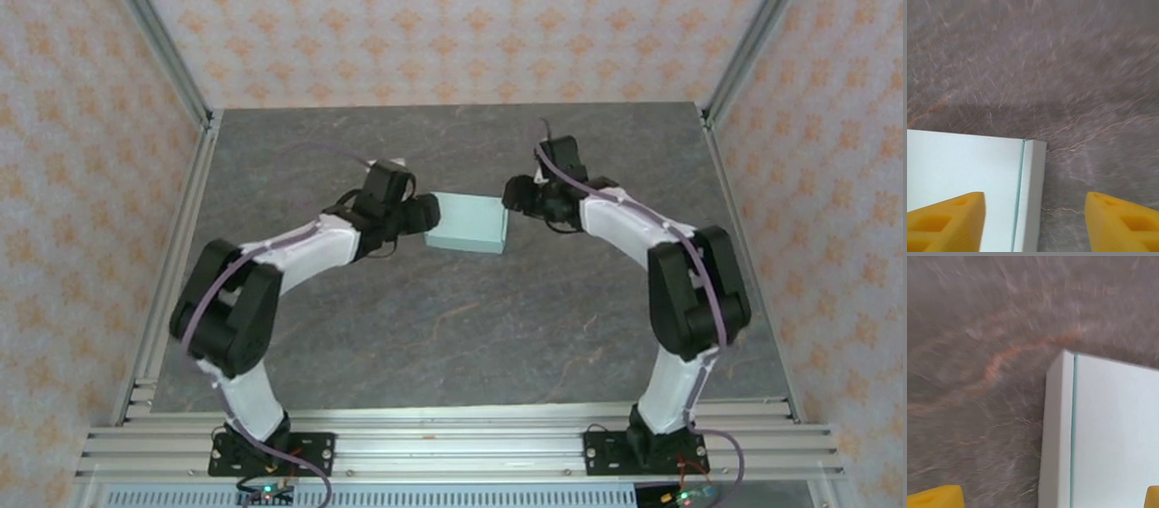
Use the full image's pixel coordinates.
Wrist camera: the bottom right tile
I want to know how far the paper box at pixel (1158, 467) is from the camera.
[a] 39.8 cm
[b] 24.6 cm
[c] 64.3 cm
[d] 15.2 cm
d
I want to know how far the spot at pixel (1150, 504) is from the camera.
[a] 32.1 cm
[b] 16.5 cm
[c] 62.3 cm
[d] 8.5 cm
d
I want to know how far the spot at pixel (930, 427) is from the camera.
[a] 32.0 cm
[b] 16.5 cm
b
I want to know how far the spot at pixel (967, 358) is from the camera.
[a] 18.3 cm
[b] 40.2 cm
a
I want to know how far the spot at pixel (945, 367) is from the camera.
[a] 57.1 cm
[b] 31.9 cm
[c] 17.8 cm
c
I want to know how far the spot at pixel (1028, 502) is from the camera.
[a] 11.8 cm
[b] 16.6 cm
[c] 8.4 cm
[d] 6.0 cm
b
